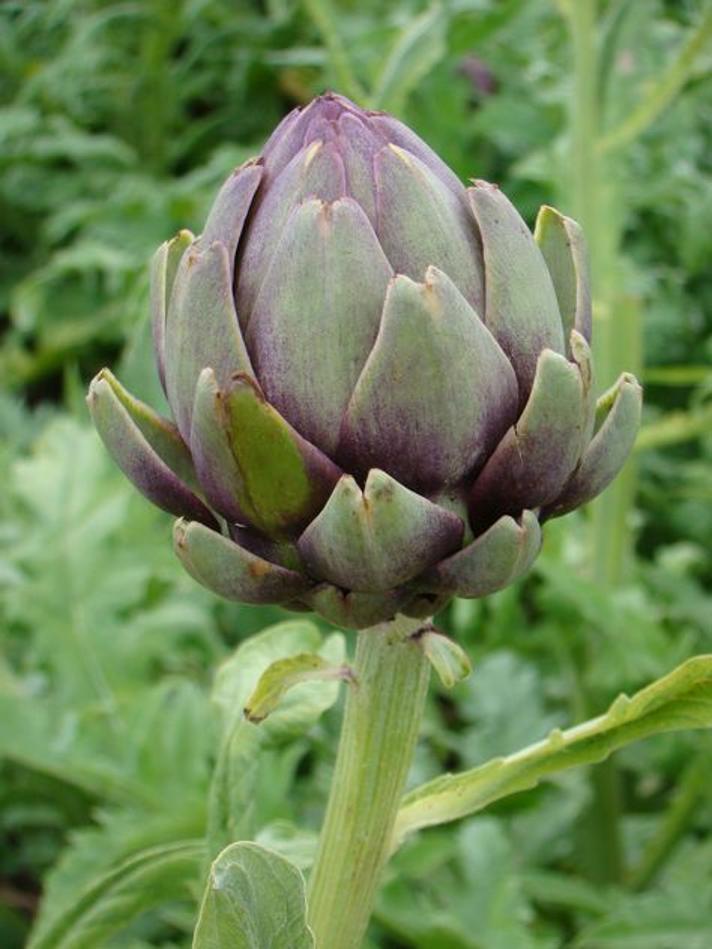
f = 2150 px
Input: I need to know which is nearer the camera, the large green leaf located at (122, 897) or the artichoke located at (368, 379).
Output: the artichoke
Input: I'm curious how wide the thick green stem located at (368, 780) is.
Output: about 1.4 cm
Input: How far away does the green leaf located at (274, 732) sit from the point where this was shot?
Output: about 46.8 cm
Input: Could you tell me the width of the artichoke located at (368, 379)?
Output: about 9.7 cm
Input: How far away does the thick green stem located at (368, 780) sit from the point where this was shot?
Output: about 42.9 cm
